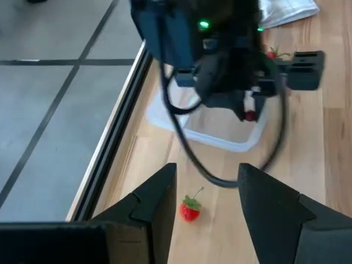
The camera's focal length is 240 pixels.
Relative to my fingers, the red strawberry at x=190, y=210 is on my left.
Relative to where the jaws point in the wrist view, the red strawberry at x=190, y=210 is six inches down.
